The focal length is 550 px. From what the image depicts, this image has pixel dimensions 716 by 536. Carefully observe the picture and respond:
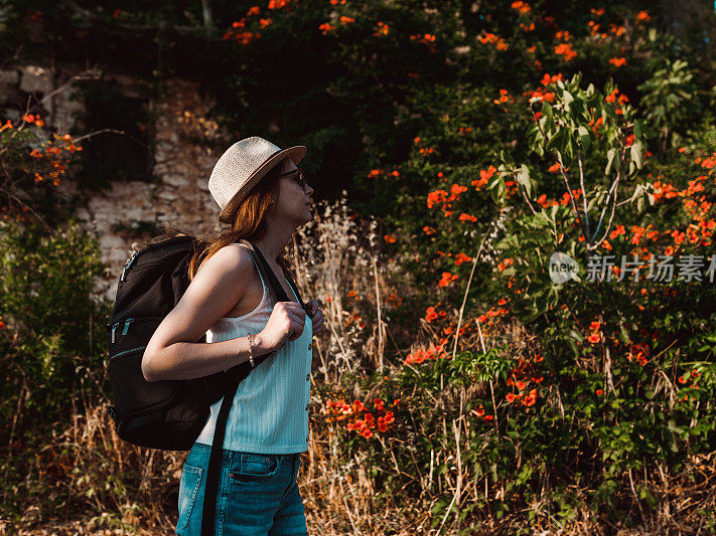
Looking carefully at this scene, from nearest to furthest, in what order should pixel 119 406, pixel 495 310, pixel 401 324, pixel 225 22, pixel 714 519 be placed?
pixel 119 406 → pixel 714 519 → pixel 495 310 → pixel 401 324 → pixel 225 22

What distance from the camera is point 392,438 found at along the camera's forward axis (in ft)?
9.29

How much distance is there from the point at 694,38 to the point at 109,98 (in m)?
7.08

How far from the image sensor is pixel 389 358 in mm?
3680

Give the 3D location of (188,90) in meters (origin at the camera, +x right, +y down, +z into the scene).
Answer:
(-2.03, -2.14, 6.65)

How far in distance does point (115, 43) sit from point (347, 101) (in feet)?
9.24

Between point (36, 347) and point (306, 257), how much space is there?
2.22 m

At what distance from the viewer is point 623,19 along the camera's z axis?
259 inches

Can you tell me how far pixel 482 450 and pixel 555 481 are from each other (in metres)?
0.50

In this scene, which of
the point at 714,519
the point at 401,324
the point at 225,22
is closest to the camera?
the point at 714,519

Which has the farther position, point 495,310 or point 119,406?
point 495,310

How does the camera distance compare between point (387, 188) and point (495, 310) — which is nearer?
point (495, 310)

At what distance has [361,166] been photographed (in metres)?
5.98

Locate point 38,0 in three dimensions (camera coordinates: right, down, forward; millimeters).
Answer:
(-3317, -2786, 5787)

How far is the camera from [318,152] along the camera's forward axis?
19.2 feet

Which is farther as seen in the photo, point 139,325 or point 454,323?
point 454,323

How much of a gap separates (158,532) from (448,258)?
2.90 meters

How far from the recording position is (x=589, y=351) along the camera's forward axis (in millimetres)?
2854

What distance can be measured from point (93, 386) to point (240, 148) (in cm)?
265

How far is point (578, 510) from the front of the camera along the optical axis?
265 centimetres

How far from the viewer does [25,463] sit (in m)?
3.25

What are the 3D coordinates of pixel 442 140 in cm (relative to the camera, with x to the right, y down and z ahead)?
(83, -125, 537)

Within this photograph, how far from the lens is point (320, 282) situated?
12.4 ft
